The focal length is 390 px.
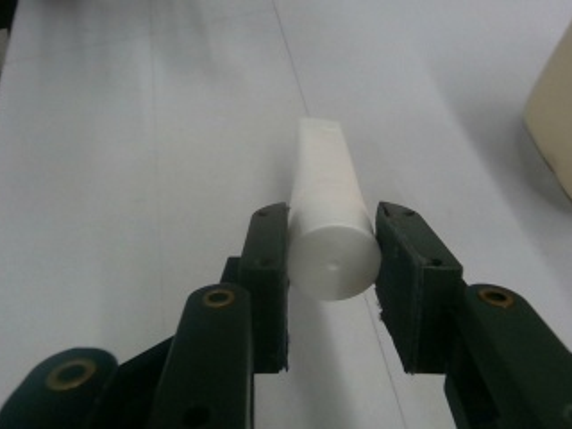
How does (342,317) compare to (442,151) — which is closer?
(342,317)

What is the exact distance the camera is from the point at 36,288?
19.2 centimetres

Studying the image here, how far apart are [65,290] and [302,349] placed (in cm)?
11.8

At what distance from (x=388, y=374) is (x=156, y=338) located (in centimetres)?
10.1

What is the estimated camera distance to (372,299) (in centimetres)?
17.3

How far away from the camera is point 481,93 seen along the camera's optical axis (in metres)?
0.225

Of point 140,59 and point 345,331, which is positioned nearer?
point 345,331

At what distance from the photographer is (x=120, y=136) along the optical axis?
0.235 metres

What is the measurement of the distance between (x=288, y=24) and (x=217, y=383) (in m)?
0.271

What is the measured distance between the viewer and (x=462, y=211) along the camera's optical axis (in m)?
0.189

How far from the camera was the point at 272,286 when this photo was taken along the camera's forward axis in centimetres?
7.4

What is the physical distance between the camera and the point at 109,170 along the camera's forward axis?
0.223m

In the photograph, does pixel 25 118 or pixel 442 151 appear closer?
pixel 442 151

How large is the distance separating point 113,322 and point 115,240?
0.140 feet

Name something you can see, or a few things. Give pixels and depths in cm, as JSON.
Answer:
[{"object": "white plastic tube", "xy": [329, 218], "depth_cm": 9.3}]

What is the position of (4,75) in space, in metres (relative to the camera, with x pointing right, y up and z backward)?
(-0.195, 0.096, -0.274)

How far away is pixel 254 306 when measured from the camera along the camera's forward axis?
7.5 centimetres

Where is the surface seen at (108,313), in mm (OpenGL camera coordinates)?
(-82, -46, -182)
